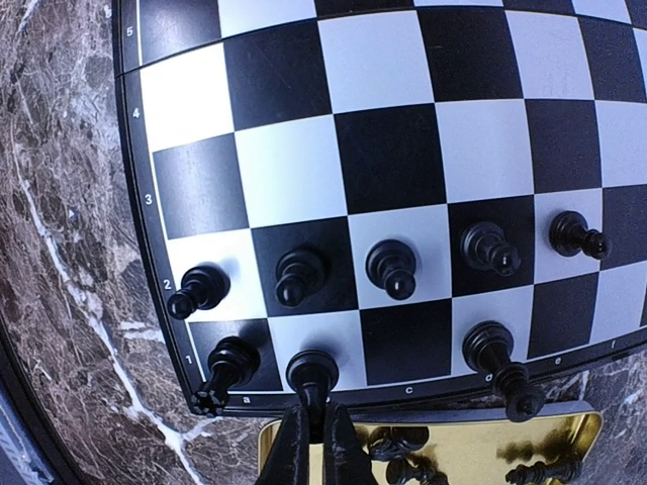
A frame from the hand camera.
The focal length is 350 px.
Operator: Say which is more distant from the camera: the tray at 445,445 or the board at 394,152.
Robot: The tray
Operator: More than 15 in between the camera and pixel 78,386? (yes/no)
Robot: No
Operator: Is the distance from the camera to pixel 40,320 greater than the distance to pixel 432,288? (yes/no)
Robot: Yes
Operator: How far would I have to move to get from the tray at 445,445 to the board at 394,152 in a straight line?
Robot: 5.4 in
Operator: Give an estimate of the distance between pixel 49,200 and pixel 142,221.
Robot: 2.9 in
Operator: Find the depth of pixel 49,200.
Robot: 5.3 in
